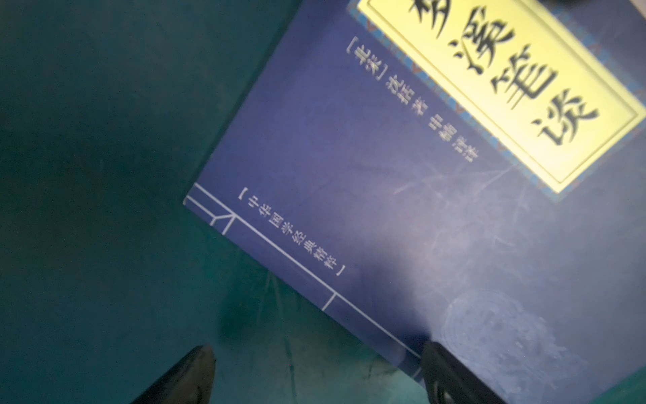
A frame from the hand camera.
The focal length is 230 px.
i need the depth for point (127,145)
Report lengths in mm. Number only.
Answer: 90
I'm wondering how far point (127,145) is from point (429,195). Report lengths in mm. Number only.
Answer: 120
From this vantage point, how far off is point (582,162), in mm? Number only.
Answer: 83
the depth at point (359,252), in mm? Number only.
Answer: 93
Need depth of point (429,195) from the camera. Report lengths in mm. Number only.
Answer: 87
